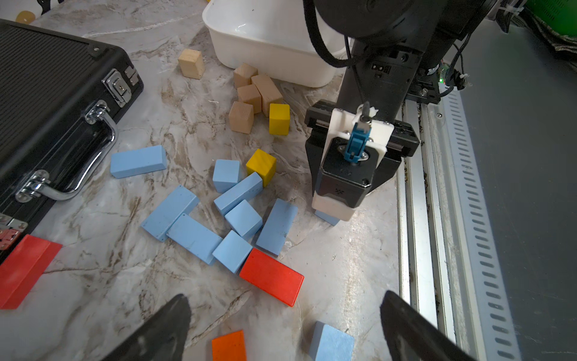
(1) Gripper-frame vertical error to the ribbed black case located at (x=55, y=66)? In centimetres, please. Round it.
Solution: 10 cm up
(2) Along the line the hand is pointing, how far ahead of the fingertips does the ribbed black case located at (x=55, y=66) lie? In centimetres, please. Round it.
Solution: 23 cm
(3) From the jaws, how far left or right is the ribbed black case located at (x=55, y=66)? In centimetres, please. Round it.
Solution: 29 cm to the left
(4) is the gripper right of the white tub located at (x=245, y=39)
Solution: Yes
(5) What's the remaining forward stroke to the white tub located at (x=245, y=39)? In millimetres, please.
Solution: 309 mm
